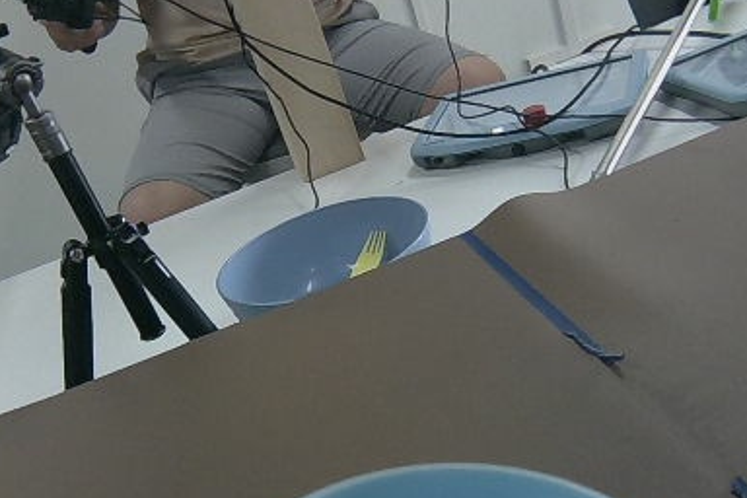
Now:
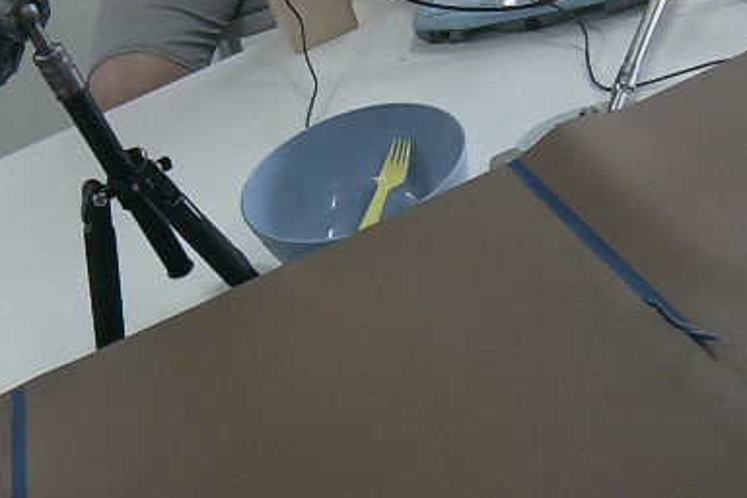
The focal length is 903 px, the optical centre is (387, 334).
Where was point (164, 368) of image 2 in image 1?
[113, 404]
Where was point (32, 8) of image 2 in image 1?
[26, 78]
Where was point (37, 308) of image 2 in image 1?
[29, 387]
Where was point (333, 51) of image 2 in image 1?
[338, 179]
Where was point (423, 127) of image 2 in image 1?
[397, 219]
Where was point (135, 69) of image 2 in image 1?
[159, 194]
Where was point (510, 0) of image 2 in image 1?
[499, 129]
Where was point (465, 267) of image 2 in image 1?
[405, 314]
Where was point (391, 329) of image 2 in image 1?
[327, 365]
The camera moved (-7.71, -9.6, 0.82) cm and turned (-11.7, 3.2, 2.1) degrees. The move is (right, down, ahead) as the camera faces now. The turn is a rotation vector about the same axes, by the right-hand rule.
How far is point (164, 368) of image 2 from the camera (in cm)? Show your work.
In image 1: (113, 404)
Lens distortion: small
Without the rotation = (113, 404) rotated by (11.7, -3.2, -2.1) degrees = (55, 230)
Disparity in y = 230 - 368 = -138 px
Pixels from centre = 230 - 334 = -104 px
Depth = (focal length × move down - pixels from centre × move ahead) / disparity = (903 × (-9.6) - (-104) × 0.82) / (-138) = (-8668.8 - (-85.28)) / (-138) = -8583.52 / (-138) = 62.2 cm
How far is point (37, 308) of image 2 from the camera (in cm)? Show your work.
In image 1: (29, 387)
Lens distortion: small
Without the rotation = (29, 387) rotated by (11.7, -3.2, -2.1) degrees = (-35, 215)
Disparity in y = 215 - 308 = -93 px
Pixels from centre = 215 - 334 = -119 px
Depth = (focal length × move down - pixels from centre × move ahead) / disparity = (903 × (-9.6) - (-119) × 0.82) / (-93) = (-8668.8 - (-97.58)) / (-93) = -8571.22 / (-93) = 92.2 cm
